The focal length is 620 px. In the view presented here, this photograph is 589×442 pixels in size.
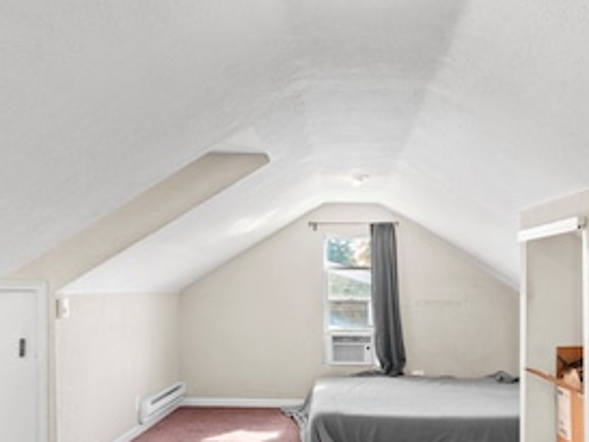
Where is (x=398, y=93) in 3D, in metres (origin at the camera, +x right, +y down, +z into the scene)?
(0.45, -0.53, 2.69)

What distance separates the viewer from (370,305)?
6475mm

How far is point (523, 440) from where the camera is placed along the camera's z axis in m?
3.40

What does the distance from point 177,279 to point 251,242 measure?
0.88 m

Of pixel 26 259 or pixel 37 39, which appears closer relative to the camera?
pixel 37 39

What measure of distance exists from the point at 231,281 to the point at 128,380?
1879mm

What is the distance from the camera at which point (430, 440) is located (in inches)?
161

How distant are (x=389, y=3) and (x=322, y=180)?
10.3ft

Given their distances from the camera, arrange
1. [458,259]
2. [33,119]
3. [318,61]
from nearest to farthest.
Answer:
[33,119] → [318,61] → [458,259]

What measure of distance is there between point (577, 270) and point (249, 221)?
8.65 feet

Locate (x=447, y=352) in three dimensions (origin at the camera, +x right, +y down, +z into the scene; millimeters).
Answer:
(1599, 1373, 6159)

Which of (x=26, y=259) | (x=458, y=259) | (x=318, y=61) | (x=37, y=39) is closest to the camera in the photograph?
(x=37, y=39)

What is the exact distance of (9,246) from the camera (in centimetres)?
271

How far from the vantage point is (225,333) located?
6.47 metres

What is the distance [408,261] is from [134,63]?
16.1 feet

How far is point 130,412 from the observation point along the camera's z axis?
4938 mm

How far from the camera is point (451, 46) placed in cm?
210

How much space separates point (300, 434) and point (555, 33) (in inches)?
154

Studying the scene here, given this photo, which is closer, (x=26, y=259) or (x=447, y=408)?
(x=26, y=259)

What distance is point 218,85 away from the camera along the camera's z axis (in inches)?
89.3

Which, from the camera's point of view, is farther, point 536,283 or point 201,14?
point 536,283

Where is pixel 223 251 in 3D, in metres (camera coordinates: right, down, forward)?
(-0.65, 0.31, 5.89)

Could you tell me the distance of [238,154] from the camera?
3.66m
